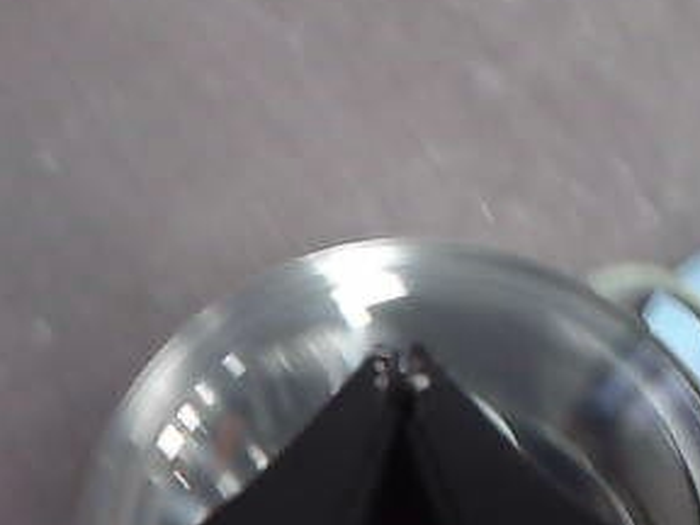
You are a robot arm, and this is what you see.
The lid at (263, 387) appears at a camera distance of 471 millimeters.
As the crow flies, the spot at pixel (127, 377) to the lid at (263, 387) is 167 millimeters.
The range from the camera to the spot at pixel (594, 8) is 760 millimeters.
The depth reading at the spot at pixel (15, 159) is 720 millimeters.
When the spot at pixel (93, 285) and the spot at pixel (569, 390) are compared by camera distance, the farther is the spot at pixel (93, 285).
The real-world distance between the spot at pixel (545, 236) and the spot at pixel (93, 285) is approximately 266 millimeters.
